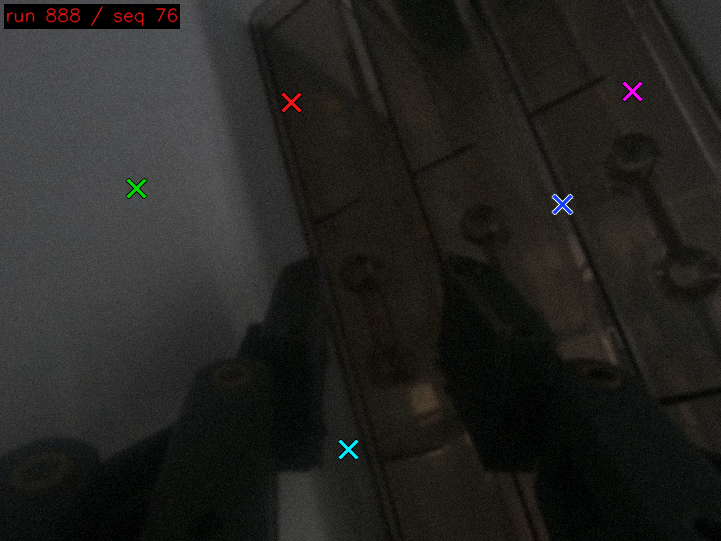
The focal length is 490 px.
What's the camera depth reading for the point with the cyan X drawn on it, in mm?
128 mm

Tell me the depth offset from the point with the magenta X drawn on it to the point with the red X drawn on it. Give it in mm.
50 mm

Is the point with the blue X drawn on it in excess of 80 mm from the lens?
Yes

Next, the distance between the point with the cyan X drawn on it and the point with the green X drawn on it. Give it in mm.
82 mm

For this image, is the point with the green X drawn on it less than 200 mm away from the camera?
Yes

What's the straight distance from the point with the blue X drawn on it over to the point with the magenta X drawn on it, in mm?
28 mm

